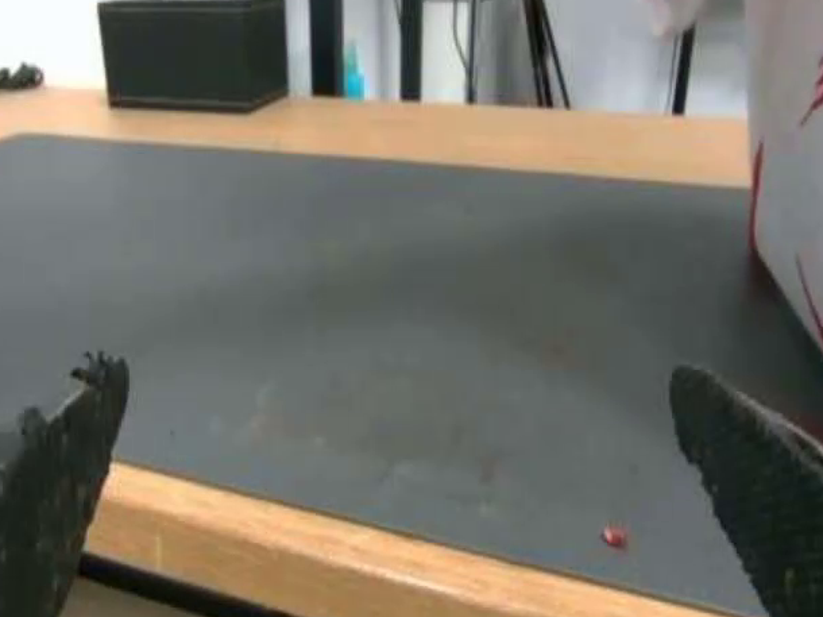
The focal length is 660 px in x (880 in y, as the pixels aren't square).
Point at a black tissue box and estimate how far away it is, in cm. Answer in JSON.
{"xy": [184, 54], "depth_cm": 79.6}
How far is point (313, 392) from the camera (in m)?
0.313
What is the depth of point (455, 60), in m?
1.906
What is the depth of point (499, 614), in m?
0.227
